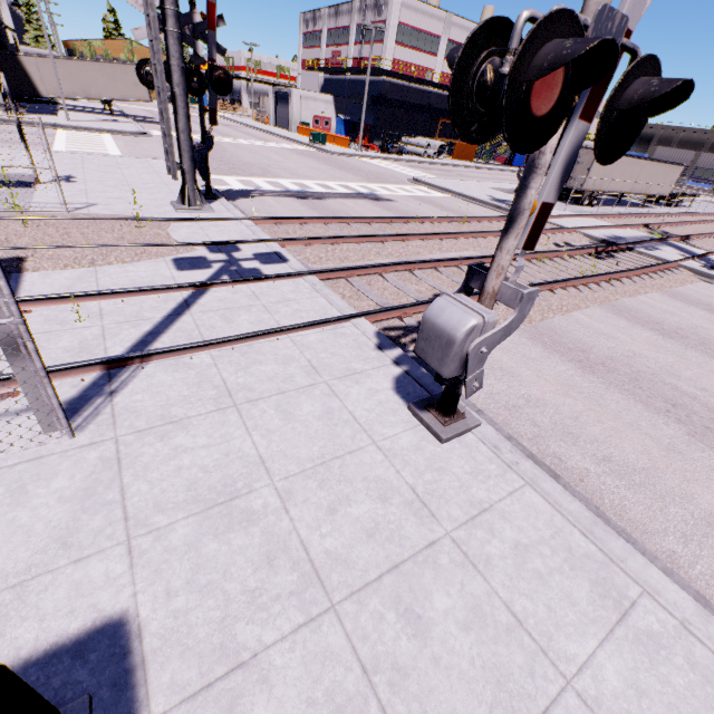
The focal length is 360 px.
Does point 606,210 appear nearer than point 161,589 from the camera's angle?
No

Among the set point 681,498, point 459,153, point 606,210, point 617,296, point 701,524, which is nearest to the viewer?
point 701,524

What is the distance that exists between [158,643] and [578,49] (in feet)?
14.9

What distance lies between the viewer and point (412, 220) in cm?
1455

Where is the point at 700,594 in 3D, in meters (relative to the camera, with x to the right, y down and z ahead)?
(3.31, 2.29, 3.45)

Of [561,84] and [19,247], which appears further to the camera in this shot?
[19,247]

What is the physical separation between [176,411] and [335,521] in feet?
7.51

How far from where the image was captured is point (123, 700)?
220cm

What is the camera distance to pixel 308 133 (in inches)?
1784

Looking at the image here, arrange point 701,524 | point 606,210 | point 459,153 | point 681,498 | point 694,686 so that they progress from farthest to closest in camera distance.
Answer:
1. point 459,153
2. point 606,210
3. point 681,498
4. point 701,524
5. point 694,686

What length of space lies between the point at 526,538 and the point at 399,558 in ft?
4.29

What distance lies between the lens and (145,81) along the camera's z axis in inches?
383

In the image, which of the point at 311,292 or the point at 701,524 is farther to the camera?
the point at 311,292

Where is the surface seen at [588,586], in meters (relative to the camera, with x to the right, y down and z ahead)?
(2.05, 2.03, 3.17)

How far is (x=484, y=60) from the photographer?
2.53 meters

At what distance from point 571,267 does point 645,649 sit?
39.7ft

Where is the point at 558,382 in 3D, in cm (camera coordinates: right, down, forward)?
(359, 45, 636)

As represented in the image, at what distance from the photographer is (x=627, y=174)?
29.7 metres

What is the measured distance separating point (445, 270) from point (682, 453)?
6582mm

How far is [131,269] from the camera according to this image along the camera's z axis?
714 cm

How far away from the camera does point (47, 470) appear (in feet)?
11.1

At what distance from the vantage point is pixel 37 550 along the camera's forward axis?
280 cm

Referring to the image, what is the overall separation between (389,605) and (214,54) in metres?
14.5
